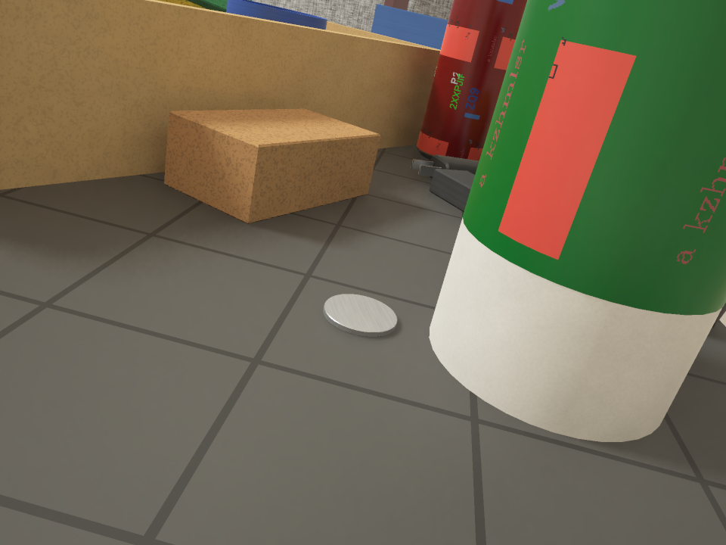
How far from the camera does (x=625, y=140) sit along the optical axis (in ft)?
0.41

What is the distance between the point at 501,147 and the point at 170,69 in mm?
175

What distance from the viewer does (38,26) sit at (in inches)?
8.18

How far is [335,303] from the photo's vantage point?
189 millimetres

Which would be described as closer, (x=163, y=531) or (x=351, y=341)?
(x=163, y=531)

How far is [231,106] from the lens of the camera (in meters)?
0.30

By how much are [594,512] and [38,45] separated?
9.18 inches

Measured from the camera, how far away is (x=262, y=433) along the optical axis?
13.0cm

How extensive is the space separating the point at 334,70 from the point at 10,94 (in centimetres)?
19.3

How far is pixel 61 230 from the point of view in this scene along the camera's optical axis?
199 mm

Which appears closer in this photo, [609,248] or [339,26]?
[609,248]

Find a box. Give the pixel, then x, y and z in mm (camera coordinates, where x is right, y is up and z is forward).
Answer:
(267, 160), at (-39, 46, 234)

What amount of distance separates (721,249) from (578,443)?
0.06 m

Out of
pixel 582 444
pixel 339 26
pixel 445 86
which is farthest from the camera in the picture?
pixel 339 26

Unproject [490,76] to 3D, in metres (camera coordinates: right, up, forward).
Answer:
(0.089, 0.137, 0.403)

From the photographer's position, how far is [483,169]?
0.16 metres

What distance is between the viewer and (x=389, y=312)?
19.2cm

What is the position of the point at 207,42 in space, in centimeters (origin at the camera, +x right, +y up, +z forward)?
(-7.3, 10.8, 27.0)
